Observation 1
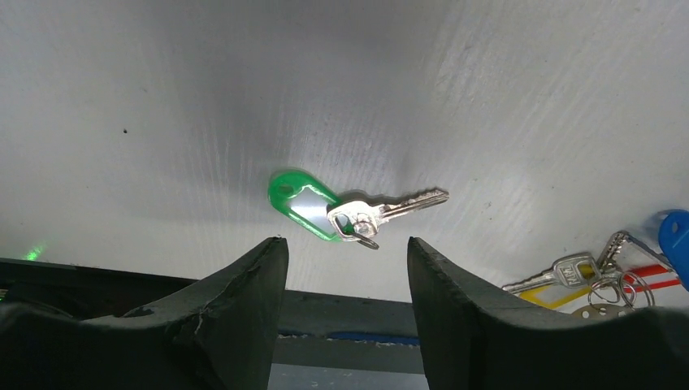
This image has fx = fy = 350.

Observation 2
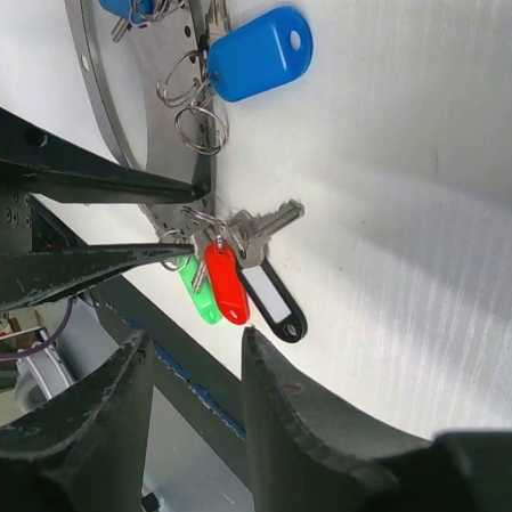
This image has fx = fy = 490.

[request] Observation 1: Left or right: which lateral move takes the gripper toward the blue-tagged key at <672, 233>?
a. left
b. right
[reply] b
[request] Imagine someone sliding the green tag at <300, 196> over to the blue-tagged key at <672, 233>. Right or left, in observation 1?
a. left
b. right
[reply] b
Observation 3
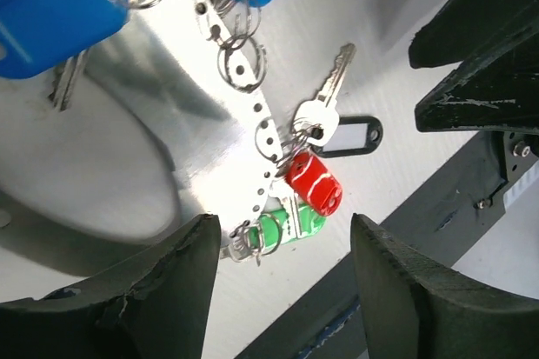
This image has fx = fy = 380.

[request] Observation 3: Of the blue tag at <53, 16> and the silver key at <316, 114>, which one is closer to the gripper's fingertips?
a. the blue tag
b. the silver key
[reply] b
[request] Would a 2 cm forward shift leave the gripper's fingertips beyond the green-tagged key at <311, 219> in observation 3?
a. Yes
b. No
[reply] b
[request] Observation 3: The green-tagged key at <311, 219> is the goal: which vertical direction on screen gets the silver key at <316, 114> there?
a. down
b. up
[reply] a
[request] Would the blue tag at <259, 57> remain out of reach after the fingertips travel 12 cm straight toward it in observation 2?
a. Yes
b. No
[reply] b
